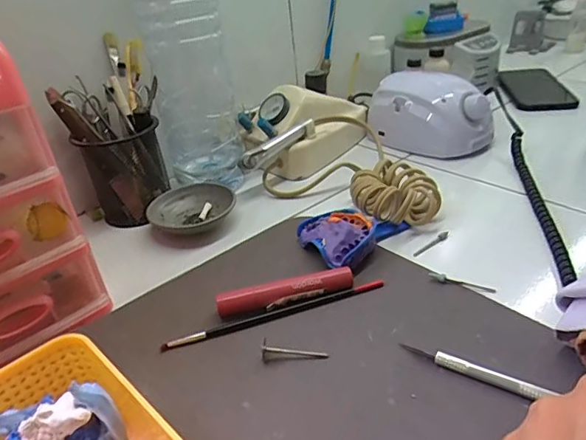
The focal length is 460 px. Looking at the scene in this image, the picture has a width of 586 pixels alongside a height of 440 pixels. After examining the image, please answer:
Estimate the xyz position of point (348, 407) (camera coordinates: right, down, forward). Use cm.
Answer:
(3.3, 11.2, 27.6)

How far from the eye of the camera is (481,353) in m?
0.295

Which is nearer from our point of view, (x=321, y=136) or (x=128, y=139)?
(x=128, y=139)

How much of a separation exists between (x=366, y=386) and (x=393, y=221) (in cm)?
17.7

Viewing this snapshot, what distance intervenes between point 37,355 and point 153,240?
21.9 cm

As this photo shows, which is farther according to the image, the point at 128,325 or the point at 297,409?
the point at 128,325

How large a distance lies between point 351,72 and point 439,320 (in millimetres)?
560

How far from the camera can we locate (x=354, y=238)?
0.395 meters

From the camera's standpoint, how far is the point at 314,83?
58.1 centimetres

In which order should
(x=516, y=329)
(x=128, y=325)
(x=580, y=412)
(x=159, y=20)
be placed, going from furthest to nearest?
(x=159, y=20) → (x=128, y=325) → (x=516, y=329) → (x=580, y=412)

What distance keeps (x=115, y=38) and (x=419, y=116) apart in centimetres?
35.1

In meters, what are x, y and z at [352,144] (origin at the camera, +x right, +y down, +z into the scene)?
(0.082, -0.105, 0.638)

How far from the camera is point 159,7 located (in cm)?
43.3

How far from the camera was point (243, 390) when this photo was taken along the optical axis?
291 millimetres

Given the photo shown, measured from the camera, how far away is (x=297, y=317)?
34.0 centimetres

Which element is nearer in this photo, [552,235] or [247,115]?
[552,235]

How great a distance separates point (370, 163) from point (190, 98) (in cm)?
23.7

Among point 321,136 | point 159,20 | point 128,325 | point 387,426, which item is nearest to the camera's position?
point 387,426

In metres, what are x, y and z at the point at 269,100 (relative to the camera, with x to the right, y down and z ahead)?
(-0.029, -0.147, 0.564)

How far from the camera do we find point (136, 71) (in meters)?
0.486

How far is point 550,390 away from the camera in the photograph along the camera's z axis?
0.262 m

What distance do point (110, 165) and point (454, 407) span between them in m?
0.381

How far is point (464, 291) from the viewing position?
0.349 metres
